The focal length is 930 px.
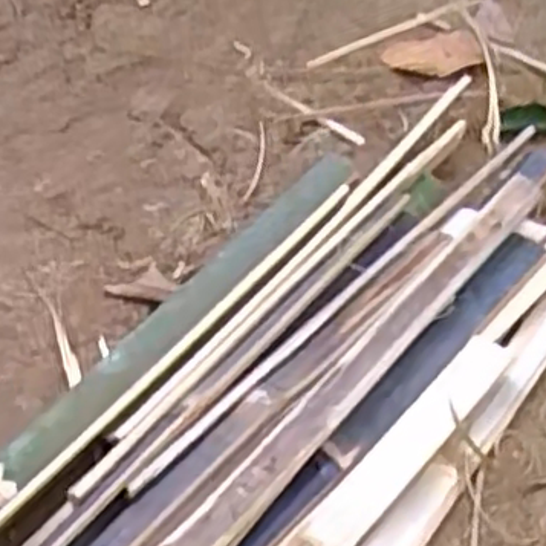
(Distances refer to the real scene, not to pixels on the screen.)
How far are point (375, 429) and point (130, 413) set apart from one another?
149mm

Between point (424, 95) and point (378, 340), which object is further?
point (424, 95)

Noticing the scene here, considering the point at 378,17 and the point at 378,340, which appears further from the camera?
the point at 378,17

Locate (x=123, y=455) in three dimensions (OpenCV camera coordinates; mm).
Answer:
(-85, 105, 545)

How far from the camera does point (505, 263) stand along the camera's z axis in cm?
62.1

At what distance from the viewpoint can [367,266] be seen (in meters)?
0.62

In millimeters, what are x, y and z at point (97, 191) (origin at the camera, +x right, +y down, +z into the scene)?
(-134, -62, 747)

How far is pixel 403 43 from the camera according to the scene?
831 millimetres

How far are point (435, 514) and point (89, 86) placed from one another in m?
0.49

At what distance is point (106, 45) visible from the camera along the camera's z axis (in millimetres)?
877

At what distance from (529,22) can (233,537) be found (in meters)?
0.58

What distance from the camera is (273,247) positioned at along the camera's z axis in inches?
26.07

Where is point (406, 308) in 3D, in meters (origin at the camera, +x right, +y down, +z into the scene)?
(0.084, 0.022, 0.580)

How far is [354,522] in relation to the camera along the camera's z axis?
1.723ft

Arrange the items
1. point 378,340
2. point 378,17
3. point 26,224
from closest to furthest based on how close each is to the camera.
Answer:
point 378,340 < point 26,224 < point 378,17

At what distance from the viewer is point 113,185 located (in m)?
0.75

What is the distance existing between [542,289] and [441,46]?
0.970 feet

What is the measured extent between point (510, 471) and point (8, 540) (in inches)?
11.81

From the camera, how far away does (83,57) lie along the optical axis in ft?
2.84

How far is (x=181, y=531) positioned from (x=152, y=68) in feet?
1.55

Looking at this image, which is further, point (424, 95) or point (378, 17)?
point (378, 17)

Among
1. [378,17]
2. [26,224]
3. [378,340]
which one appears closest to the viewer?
[378,340]

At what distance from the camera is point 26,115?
0.82m
